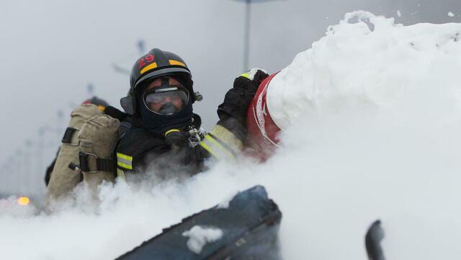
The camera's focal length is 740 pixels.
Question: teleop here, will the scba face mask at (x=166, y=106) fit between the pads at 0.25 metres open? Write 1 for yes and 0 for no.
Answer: 1

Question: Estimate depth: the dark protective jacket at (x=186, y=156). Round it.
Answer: About 2.5 metres

